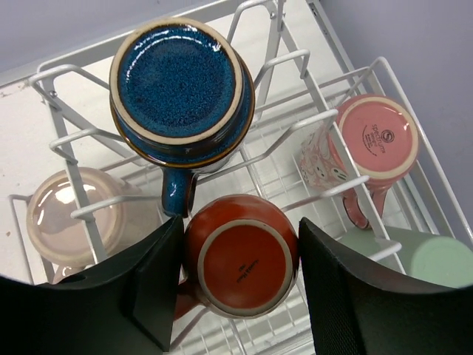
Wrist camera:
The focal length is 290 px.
I need the width of the upturned orange cup @ 242,255. [cm] Reply in plain English.
=> About 4.7 centimeters.
Now find how far the dark blue mug @ 181,81 is from the pink cup @ 373,140. [cm] Reply in plain English.
=> ~20.7 centimeters
Need the farther of the pink cup @ 373,140 and the upturned orange cup @ 242,255 from the camera. Reply in plain English.
=> The pink cup is the farther one.
